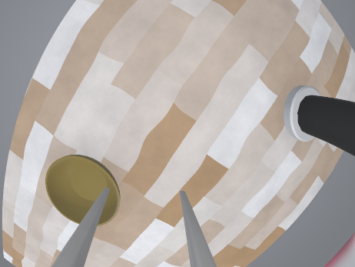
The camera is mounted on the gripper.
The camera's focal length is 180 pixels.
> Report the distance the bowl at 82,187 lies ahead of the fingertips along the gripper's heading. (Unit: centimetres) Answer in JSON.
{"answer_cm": 7.1}
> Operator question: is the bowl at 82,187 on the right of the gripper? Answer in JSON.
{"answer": false}
